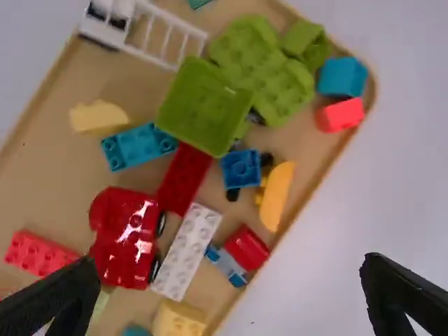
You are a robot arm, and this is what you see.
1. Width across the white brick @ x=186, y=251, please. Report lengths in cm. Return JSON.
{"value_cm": 3.2}
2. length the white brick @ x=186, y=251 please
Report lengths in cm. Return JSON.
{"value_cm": 9.9}
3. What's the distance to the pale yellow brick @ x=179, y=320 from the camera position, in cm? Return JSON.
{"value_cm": 26.0}
